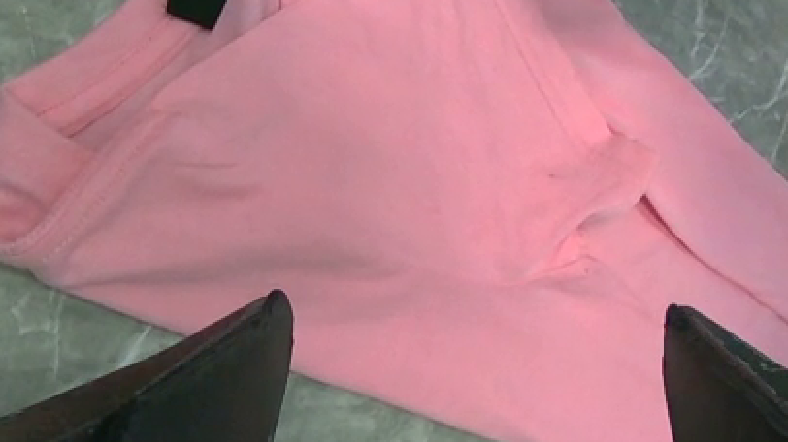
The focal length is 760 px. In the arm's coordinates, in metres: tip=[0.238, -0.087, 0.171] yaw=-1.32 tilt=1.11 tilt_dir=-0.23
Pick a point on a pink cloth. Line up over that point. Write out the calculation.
Pink cloth: pixel (420, 134)
Where the gripper would land: (187, 287)
Offset right in the picture ≈ 0.100 m
Offset up in the picture ≈ 0.066 m
Picture right, in the arm's axes = (cos(yaw), sin(yaw)) = (cos(-1.32), sin(-1.32)) = (0.248, -0.969)
Picture up, in the arm's axes = (-sin(yaw), cos(yaw)) = (0.969, 0.248)
Move = offset right · picture right + offset up · picture up = 0.100 · (0.248, -0.969) + 0.066 · (0.969, 0.248) = (0.089, -0.081) m
Goal = tip + move = (0.238, -0.087) + (0.089, -0.081) = (0.327, -0.168) m
Distance to move = √(0.089² + (-0.081)²) = 0.120 m
Lined up already (within 0.02 m)? 0.120 ≥ 0.02, so no
